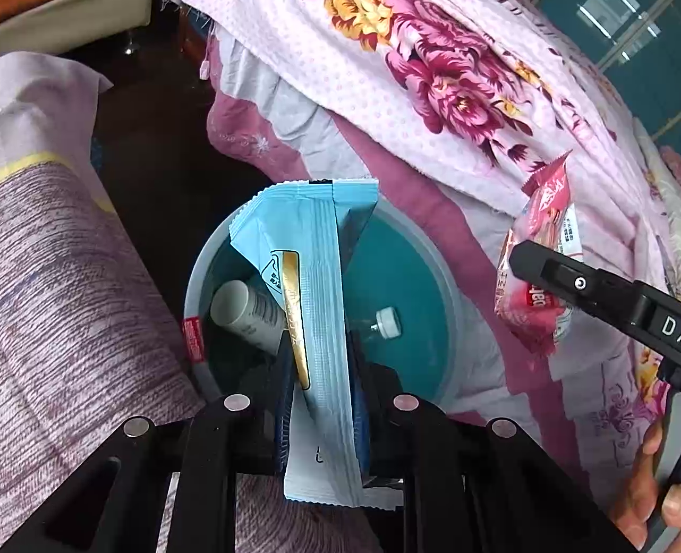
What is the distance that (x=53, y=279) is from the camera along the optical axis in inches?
4.87

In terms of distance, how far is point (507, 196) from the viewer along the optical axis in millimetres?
251

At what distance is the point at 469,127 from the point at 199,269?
0.241 meters

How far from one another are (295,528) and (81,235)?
8.32 inches

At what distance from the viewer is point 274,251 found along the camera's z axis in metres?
0.106

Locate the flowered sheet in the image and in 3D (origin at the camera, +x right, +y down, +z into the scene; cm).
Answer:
(432, 74), at (8.7, -18.1, 24.7)

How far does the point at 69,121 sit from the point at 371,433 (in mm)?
349

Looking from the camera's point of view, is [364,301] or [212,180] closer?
[364,301]

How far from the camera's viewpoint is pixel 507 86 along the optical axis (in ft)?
0.818

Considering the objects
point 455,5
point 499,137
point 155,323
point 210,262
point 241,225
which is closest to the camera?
point 241,225

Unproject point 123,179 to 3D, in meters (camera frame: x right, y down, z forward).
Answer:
(-0.572, -0.254, 0.698)

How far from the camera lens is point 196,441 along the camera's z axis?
0.200 feet

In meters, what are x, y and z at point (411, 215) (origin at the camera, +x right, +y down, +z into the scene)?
(0.079, -0.066, 0.350)

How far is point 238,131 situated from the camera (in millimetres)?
504

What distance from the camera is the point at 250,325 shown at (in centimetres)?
26.1

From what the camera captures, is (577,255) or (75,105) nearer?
(577,255)

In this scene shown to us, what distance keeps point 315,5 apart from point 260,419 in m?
0.375

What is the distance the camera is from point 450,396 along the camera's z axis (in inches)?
10.00

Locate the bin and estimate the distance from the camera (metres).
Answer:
[410,287], 0.330 metres
